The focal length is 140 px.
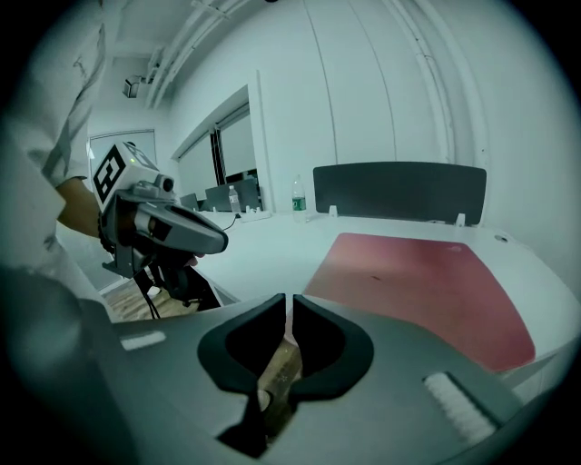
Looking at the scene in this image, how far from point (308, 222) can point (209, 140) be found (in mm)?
1655

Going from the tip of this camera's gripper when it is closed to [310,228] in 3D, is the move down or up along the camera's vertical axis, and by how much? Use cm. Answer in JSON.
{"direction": "up", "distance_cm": 5.5}

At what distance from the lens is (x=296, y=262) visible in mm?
350

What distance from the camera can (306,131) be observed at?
0.693 meters

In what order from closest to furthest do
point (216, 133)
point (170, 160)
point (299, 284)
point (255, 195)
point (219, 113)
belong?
point (299, 284), point (255, 195), point (219, 113), point (216, 133), point (170, 160)

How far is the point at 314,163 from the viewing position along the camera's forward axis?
741 millimetres

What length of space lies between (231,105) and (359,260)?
154.5 centimetres

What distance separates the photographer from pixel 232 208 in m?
0.974

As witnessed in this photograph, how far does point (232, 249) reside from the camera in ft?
1.527

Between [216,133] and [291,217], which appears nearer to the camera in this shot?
[291,217]

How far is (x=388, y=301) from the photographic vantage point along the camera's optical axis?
7.35 inches

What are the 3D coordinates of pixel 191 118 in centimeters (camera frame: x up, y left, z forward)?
(137.5, 124.4, 120.1)

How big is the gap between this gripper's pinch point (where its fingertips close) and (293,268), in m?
0.225

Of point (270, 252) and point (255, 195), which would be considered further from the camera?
point (255, 195)

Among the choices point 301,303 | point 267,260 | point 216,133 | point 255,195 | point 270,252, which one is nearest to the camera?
point 301,303

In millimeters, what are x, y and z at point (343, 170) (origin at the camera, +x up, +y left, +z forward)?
(264, -238, 570)

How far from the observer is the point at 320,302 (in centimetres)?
8.9

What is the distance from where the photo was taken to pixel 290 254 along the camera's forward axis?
15.30 inches

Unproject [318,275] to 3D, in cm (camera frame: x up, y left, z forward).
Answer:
(-10.2, -5.9, 28.7)

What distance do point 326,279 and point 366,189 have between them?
0.470 meters

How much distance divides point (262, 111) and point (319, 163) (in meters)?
0.570

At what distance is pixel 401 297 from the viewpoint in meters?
0.186

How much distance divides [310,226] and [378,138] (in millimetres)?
552

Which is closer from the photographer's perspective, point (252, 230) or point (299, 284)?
point (299, 284)

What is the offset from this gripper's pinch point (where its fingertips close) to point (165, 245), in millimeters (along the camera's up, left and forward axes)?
(35, 125, 8)

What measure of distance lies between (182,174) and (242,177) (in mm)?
1723

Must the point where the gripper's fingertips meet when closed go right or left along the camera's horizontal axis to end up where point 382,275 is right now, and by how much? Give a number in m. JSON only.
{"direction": "right", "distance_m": 0.198}
